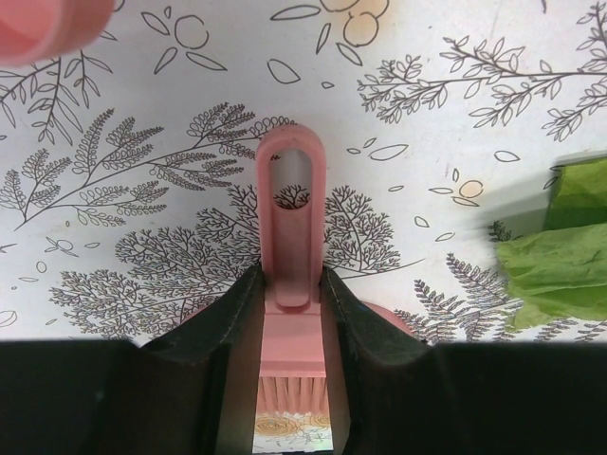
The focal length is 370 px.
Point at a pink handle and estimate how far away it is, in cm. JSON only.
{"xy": [291, 234], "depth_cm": 12.9}
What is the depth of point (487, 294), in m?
0.156
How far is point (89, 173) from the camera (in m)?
0.119
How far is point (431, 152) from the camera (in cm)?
11.1
